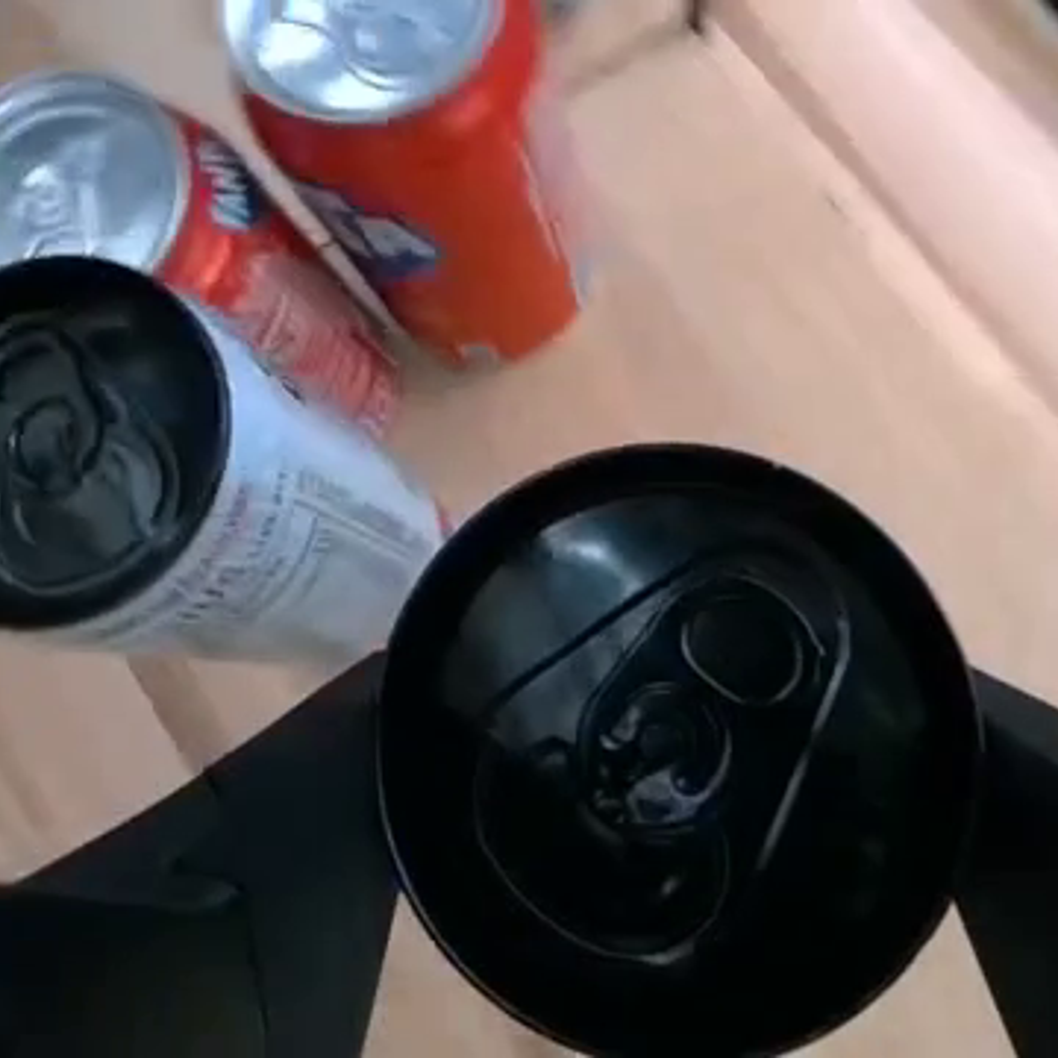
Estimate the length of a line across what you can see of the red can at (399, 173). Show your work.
Real size: about 6.0 cm
Opposite edges: (305, 193), (566, 138)
Apparent size = sqrt((566 - 305)^2 + (193 - 138)^2) = 267 px
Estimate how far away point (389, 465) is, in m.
0.204
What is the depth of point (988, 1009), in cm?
24.9
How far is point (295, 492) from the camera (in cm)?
14.8
